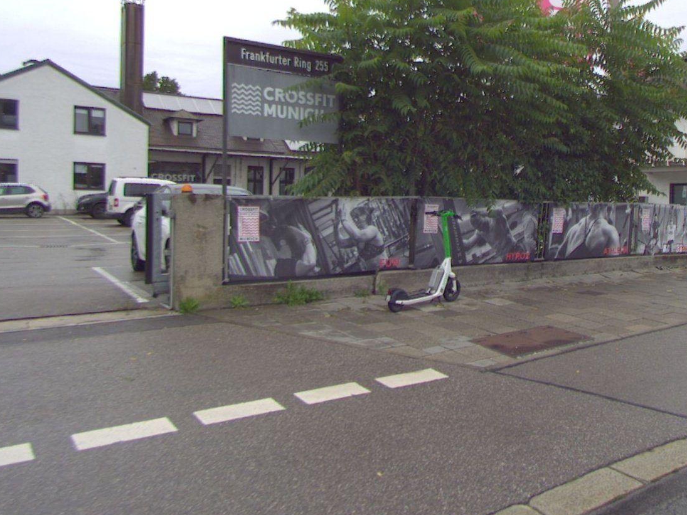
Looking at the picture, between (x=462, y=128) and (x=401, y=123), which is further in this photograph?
(x=462, y=128)

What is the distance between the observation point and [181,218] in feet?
23.3

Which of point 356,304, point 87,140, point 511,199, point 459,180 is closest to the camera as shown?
point 356,304

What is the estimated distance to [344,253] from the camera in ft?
26.6

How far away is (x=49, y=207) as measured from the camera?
29830 mm

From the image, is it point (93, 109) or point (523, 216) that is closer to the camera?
point (523, 216)

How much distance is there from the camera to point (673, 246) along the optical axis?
1196 centimetres

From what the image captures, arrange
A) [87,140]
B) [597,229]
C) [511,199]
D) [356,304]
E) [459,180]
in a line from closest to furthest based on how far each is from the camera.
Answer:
[356,304] < [459,180] < [511,199] < [597,229] < [87,140]

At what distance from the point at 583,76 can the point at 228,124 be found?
5490 millimetres

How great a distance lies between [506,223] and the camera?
946cm

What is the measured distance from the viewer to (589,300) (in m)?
8.03

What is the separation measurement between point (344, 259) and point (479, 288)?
211 cm

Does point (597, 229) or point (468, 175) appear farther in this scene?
point (597, 229)

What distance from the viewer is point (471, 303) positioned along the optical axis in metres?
7.74

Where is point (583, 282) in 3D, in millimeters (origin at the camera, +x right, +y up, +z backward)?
(3835, -402, -9594)

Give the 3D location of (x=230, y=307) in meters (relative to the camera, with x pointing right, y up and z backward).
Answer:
(-1.24, -0.53, -7.31)

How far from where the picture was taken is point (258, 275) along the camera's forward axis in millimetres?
7658

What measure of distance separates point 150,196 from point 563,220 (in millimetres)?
6452

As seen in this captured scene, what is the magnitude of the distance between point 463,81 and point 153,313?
5412 mm

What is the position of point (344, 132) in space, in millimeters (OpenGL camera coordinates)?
(12, 1578, -8175)

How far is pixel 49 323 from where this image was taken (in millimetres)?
6477

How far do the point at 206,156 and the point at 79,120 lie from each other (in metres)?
9.72

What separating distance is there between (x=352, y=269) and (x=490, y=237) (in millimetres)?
2352
